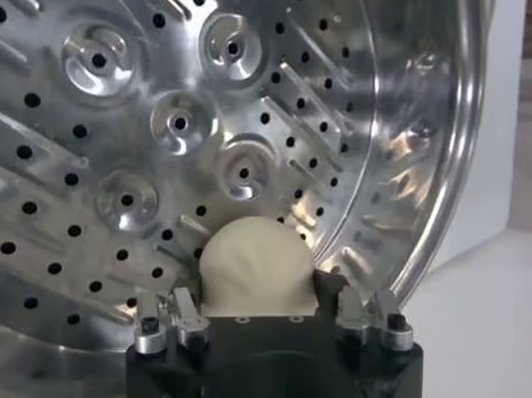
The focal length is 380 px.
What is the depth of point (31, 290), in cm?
19.8
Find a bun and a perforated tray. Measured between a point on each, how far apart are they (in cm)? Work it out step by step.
Bun: pixel (255, 267), depth ~ 23.4 cm
Perforated tray: pixel (106, 151), depth ~ 19.7 cm
Gap across the image ~ 10.5 cm
Depth gap = 23.4 - 19.7 = 3.7 cm
Straight-line distance = sqrt(gap across the image**2 + depth gap**2) = sqrt(10.5**2 + 3.7**2) = 11.1 cm
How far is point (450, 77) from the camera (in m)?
0.206
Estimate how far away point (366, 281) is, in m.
0.260
